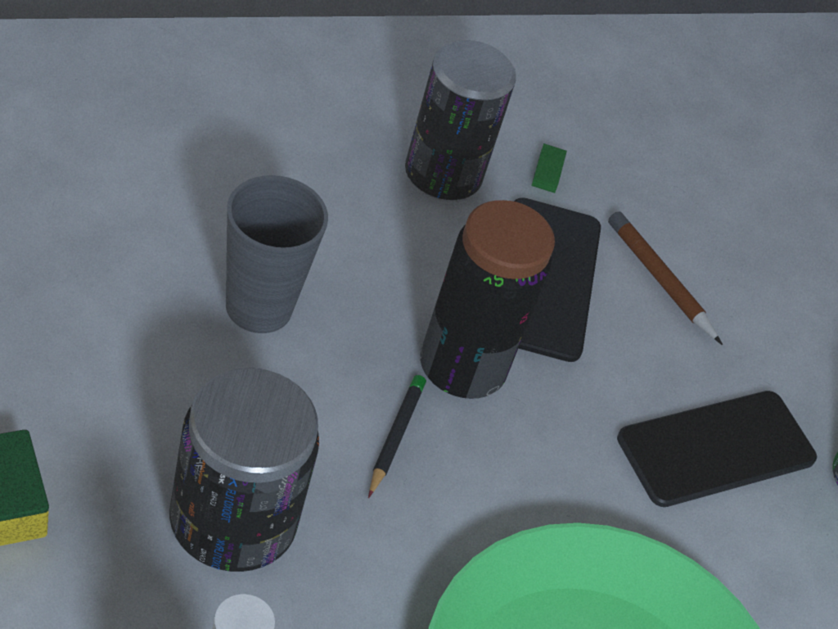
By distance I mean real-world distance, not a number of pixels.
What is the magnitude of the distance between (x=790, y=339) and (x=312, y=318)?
38.9cm

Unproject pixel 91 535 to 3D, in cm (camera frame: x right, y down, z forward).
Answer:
(-21.7, 14.6, 111.5)

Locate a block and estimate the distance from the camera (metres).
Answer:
[549,168], 1.408 metres

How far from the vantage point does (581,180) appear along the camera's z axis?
56.00 inches

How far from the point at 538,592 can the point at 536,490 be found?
8.7cm

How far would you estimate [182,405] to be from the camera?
1196 millimetres

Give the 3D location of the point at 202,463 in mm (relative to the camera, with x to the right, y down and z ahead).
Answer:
(-134, 92, 1044)

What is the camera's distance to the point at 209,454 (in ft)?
3.383

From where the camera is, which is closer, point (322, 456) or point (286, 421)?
point (286, 421)

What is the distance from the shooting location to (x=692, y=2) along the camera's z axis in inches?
67.56

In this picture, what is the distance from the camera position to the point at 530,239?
1.152 metres

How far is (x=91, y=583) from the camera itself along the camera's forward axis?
1092 millimetres

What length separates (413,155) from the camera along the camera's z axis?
1359mm

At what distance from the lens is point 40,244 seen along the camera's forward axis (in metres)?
1.262

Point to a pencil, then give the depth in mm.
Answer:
(397, 432), 1206 mm

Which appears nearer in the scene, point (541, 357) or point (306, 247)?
point (306, 247)

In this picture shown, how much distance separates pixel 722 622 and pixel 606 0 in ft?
2.488

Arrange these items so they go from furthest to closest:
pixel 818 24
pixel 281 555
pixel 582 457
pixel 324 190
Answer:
pixel 818 24 > pixel 324 190 > pixel 582 457 > pixel 281 555

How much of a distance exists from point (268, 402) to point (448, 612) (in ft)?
0.591
